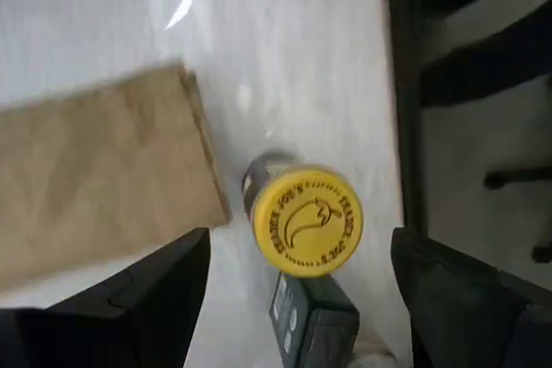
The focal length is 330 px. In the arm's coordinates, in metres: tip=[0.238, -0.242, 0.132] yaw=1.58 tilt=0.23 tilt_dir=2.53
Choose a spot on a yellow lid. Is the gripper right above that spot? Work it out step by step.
Yellow lid: pixel (309, 222)
Where the gripper would land: (284, 214)
Error right in the picture ≈ 0.012 m
Error up in the picture ≈ -0.005 m
Picture right, in the arm's axes = (cos(yaw), sin(yaw)) = (cos(1.58), sin(1.58)) = (-0.009, 1.000)
Picture up, in the arm's axes = (-sin(yaw), cos(yaw)) = (-1.000, -0.009)
Move = error right × picture right + error up × picture up = 0.012 × (-0.009, 1.000) + (-0.005) × (-1.000, -0.009) = (0.005, 0.012) m
New position = tip + move = (0.238, -0.242) + (0.005, 0.012) = (0.243, -0.230) m
Length of the move = √(0.005² + 0.012²) = 0.013 m
Lined up (within 0.02 m)? 0.013 < 0.02, so yes
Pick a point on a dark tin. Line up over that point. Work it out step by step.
Dark tin: pixel (315, 319)
Where the gripper would land: (284, 214)
Error right in the picture ≈ 0.022 m
Error up in the picture ≈ -0.069 m
Picture right, in the arm's axes = (cos(yaw), sin(yaw)) = (cos(1.58), sin(1.58)) = (-0.009, 1.000)
Picture up, in the arm's axes = (-sin(yaw), cos(yaw)) = (-1.000, -0.009)
Move = error right × picture right + error up × picture up = 0.022 × (-0.009, 1.000) + (-0.069) × (-1.000, -0.009) = (0.069, 0.023) m
New position = tip + move = (0.238, -0.242) + (0.069, 0.023) = (0.307, -0.219) m
Length of the move = √(0.069² + 0.023²) = 0.073 m
Already lined up (within 0.02 m)? 0.073 ≥ 0.02, so no
